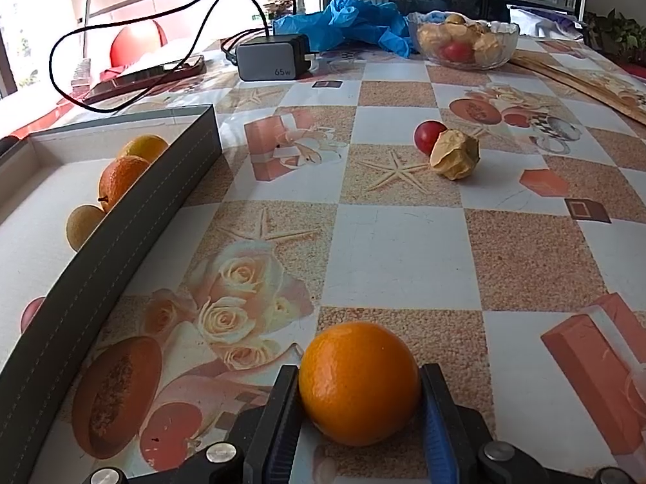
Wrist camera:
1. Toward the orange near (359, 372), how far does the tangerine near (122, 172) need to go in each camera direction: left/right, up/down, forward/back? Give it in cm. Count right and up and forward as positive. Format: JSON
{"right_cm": 11.5, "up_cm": -7.6, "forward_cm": -6.6}
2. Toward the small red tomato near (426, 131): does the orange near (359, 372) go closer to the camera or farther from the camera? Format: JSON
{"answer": "farther"}
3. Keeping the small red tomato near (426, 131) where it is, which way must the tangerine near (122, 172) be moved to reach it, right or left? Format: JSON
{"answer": "right"}
